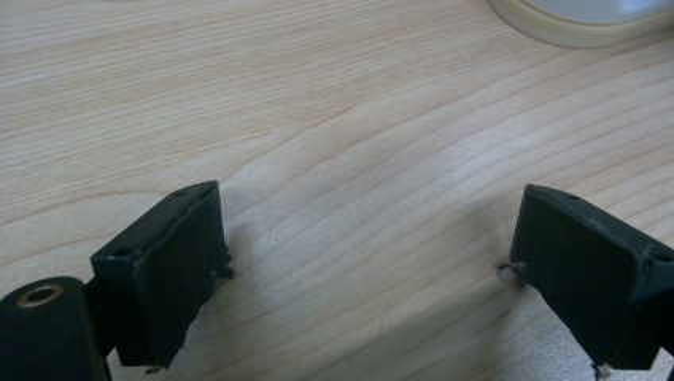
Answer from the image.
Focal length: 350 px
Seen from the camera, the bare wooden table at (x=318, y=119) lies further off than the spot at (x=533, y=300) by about 26 mm.
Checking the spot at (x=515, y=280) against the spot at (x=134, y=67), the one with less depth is the spot at (x=515, y=280).
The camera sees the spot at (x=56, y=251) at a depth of 102 mm.
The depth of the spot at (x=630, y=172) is 114 mm.
